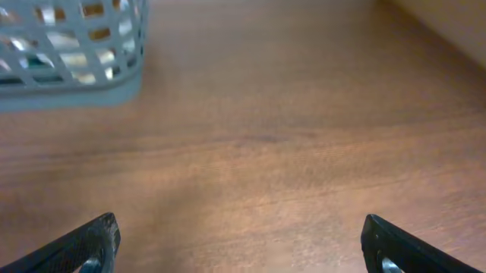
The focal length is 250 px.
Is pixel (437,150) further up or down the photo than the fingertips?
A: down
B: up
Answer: B
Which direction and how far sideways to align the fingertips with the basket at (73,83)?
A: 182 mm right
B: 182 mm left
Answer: B
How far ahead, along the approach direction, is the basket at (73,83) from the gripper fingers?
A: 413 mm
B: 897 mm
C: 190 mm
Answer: C
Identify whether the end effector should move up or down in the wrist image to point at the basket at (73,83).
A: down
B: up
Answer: B
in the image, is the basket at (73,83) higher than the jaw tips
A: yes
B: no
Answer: A
